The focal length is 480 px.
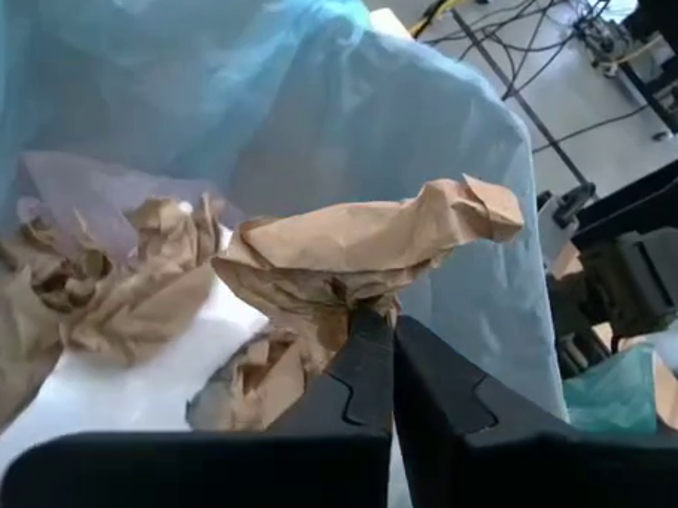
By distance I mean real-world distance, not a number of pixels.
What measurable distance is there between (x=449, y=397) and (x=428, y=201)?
1.76 inches

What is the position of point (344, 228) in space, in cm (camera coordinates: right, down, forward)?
(0.1, -0.5, 10.5)

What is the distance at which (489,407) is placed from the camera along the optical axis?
0.06 metres

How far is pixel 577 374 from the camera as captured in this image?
47.1 cm

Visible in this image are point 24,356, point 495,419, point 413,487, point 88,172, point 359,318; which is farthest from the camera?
point 88,172

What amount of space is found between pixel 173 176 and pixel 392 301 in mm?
126

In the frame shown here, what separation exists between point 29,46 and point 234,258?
96 millimetres

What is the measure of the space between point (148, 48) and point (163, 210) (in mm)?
54

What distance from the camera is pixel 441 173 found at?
0.20 meters

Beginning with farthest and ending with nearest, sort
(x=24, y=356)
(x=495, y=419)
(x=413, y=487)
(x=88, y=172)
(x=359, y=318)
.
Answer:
(x=88, y=172) > (x=24, y=356) > (x=359, y=318) > (x=413, y=487) > (x=495, y=419)

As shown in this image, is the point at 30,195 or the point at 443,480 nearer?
the point at 443,480

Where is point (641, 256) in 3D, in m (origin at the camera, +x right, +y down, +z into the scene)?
(0.262, 0.003, 0.408)

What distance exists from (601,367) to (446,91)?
372 millimetres

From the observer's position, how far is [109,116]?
0.17 meters

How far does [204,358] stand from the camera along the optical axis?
16.7 centimetres

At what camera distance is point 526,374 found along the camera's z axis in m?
0.16

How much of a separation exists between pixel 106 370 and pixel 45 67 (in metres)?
0.10

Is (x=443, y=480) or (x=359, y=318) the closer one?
(x=443, y=480)

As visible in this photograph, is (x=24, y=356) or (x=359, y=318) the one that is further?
(x=24, y=356)

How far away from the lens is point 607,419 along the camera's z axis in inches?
16.71

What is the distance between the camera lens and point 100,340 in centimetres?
15.5

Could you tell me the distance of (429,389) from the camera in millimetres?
71

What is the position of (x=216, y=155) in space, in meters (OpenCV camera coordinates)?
(-0.051, -0.041, 0.201)
